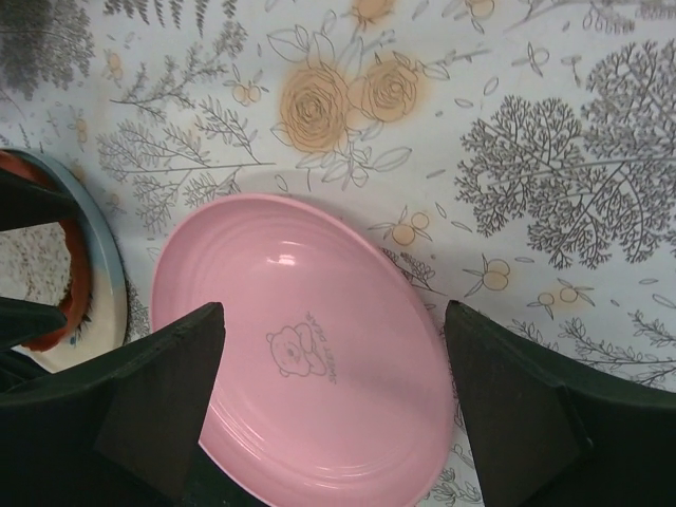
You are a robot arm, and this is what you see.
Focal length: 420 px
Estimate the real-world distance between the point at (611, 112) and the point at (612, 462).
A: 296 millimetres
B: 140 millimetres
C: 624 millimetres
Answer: B
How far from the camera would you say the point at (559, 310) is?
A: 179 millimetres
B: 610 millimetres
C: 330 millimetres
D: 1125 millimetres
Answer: A
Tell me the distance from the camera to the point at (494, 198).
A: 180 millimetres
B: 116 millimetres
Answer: A
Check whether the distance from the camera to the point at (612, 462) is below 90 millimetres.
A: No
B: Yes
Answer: B
